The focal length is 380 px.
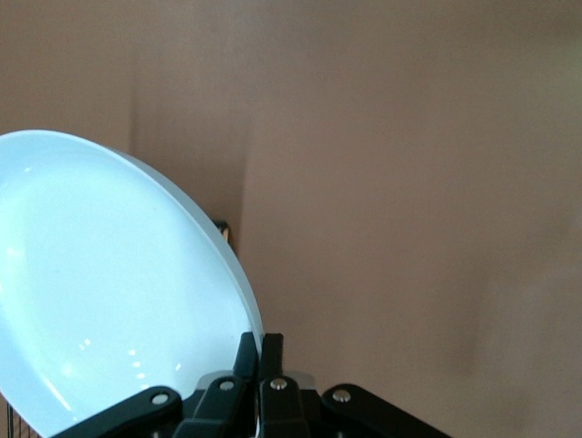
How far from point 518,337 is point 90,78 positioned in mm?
769

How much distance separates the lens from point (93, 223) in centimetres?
17.7

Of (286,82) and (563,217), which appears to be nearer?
(286,82)

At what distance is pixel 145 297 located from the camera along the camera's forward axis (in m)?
0.184

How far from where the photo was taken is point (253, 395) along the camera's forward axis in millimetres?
127

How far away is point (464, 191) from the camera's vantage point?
571 mm

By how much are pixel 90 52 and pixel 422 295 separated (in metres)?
0.607

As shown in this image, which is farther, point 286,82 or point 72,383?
point 286,82

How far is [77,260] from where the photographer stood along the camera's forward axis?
0.189 m

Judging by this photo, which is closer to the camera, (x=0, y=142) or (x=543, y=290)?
(x=0, y=142)

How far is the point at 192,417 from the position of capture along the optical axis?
10.2cm

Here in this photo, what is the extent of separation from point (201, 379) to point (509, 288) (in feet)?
1.903

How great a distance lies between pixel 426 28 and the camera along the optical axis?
523 mm

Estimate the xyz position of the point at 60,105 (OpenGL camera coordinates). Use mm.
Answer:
(-330, 163, -535)

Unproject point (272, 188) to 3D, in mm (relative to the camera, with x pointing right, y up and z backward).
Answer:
(-28, 45, -565)

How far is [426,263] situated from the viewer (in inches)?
23.34

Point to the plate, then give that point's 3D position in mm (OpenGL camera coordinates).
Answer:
[98, 292], at (-98, -37, -192)

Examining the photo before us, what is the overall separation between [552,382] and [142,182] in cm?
75.5
